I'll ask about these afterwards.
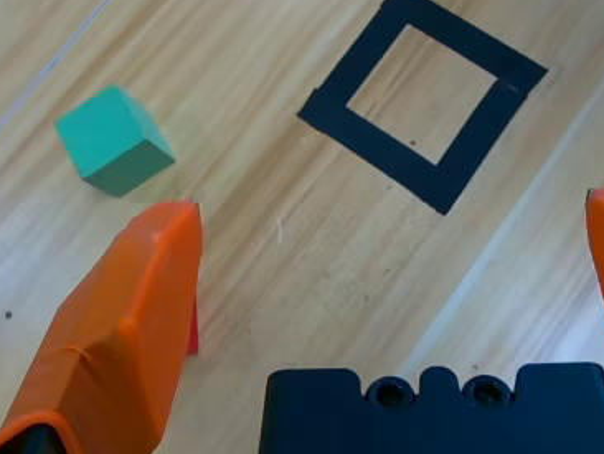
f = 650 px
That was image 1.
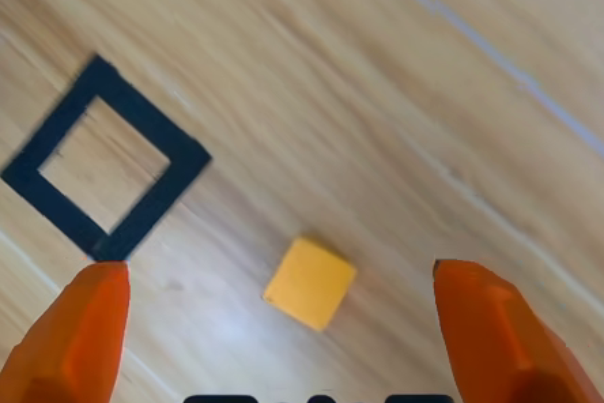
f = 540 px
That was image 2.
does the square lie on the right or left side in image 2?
left
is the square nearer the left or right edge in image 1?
right
